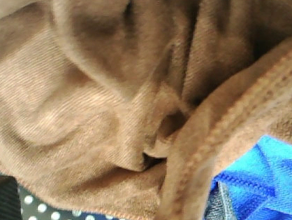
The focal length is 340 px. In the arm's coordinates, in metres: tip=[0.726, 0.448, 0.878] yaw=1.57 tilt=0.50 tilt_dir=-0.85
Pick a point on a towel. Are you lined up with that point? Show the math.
Towel: at (76, 96)
Spot straight below the gripper: (157, 199)
Error right in the picture ~ -0.059 m
Error up in the picture ~ -0.001 m
Picture right, in the arm's axes = (cos(yaw), sin(yaw)) = (cos(1.57), sin(1.57)) = (0.001, 1.000)
Picture up, in the arm's axes = (-sin(yaw), cos(yaw)) = (-1.000, 0.001)
Move = error right * picture right + error up * picture up = -0.059 * (0.001, 1.000) + (-0.001) * (-1.000, 0.001) = (0.001, -0.059) m
Goal = tip + move = (0.726, 0.448) + (0.001, -0.059) = (0.727, 0.389) m
Length of the move = sqrt(0.001**2 + (-0.059)**2) = 0.059 m
Lined up (within 0.02 m)? 0.059 >= 0.02, so no
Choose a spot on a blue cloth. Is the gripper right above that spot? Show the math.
Blue cloth: at (278, 188)
Spot straight below the gripper: (157, 199)
Error right in the picture ~ 0.045 m
Error up in the picture ~ -0.055 m, ignoring height (the point only appears above the landing spot because of the viewpoint)
Picture right, in the arm's axes = (cos(yaw), sin(yaw)) = (cos(1.57), sin(1.57)) = (0.001, 1.000)
Picture up, in the arm's axes = (-sin(yaw), cos(yaw)) = (-1.000, 0.001)
Move = error right * picture right + error up * picture up = 0.045 * (0.001, 1.000) + (-0.055) * (-1.000, 0.001) = (0.055, 0.045) m
Goal = tip + move = (0.726, 0.448) + (0.055, 0.045) = (0.781, 0.493) m
Length of the move = sqrt(0.055**2 + 0.045**2) = 0.071 m
Lined up (within 0.02 m)? 0.071 >= 0.02, so no
